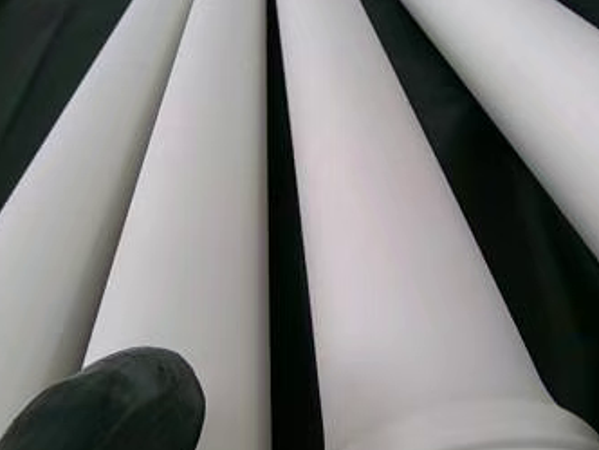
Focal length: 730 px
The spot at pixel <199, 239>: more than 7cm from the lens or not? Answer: yep
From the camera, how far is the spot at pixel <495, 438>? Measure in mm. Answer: 88mm
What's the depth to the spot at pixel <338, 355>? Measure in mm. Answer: 123mm
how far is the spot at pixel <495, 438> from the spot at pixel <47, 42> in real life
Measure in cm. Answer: 39.5cm
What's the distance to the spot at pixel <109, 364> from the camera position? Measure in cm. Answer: 8.5cm
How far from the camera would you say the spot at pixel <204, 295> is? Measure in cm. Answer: 14.7cm
